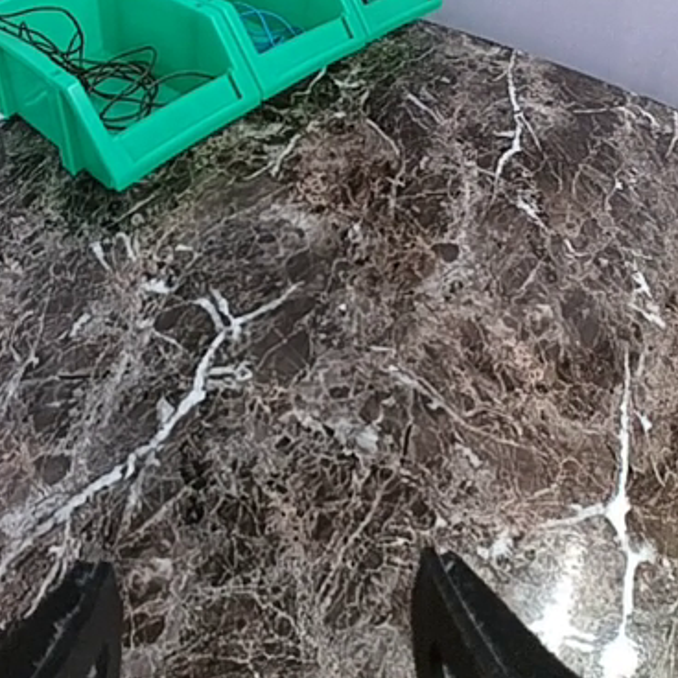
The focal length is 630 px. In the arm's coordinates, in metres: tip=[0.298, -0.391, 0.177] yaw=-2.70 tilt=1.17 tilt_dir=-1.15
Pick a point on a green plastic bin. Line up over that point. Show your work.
Green plastic bin: pixel (124, 11)
Where the gripper would land: (248, 674)
Offset right in the image ≈ -0.095 m
Offset up in the image ≈ 0.411 m
Image right, in the arm's axes = (cos(yaw), sin(yaw)) = (cos(-2.70), sin(-2.70)) = (-0.904, -0.427)
Image up, in the arm's axes = (-sin(yaw), cos(yaw)) = (0.427, -0.904)
Move = offset right × image right + offset up × image up = -0.095 × (-0.904, -0.427) + 0.411 × (0.427, -0.904) = (0.261, -0.331) m
New position = tip + move = (0.298, -0.391) + (0.261, -0.331) = (0.559, -0.722) m
Length of the move = √(0.261² + (-0.331)²) = 0.422 m
Lined up before the move (within 0.02 m)? 0.422 ≥ 0.02, so no
